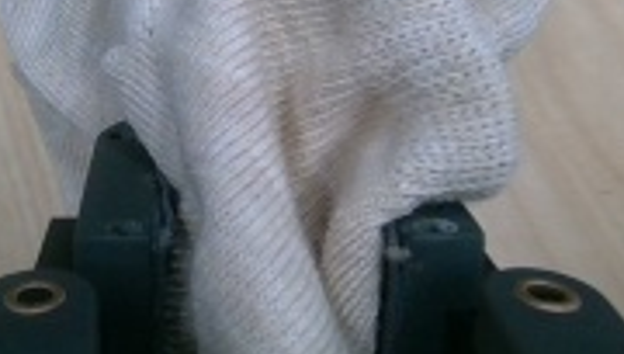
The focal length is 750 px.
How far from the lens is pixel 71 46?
9.8cm

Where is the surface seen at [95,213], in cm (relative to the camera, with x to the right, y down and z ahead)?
(-2.3, 0.4, 7.9)

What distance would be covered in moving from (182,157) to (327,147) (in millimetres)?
17

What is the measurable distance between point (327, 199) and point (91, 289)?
31mm

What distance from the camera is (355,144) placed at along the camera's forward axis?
89mm

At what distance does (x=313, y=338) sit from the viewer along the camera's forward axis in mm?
81

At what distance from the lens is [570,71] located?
24.1cm

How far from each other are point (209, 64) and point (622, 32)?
0.200 meters

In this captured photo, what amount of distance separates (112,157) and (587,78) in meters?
0.187

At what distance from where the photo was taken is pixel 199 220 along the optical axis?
0.084m

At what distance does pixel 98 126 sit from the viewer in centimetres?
9.6

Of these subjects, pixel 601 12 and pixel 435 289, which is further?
pixel 601 12

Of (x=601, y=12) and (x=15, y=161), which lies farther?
(x=601, y=12)

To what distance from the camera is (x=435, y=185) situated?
0.087m

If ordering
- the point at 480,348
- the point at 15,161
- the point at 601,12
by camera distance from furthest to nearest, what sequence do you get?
1. the point at 601,12
2. the point at 15,161
3. the point at 480,348

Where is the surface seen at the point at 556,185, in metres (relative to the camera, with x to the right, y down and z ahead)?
(0.067, 0.002, 0.226)

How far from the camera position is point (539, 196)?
224 mm
